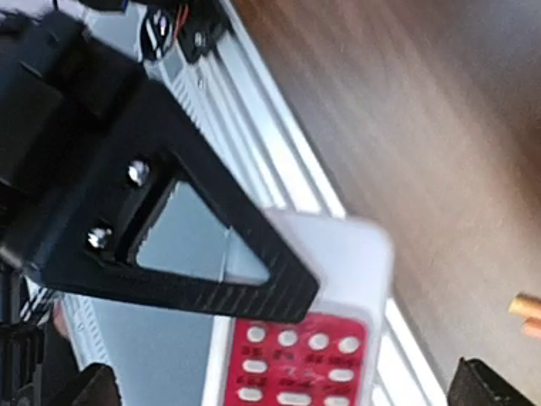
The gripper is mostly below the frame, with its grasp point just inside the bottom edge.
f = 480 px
teleop check: sideways distance from claw to the orange battery at pixel 531,308? Use cm.
Answer: right: 16.0
How far forward along the gripper's pointing direction does the orange battery at pixel 531,308 sit relative to the gripper's fingertips? Use cm. Just the number.
Answer: 13.8
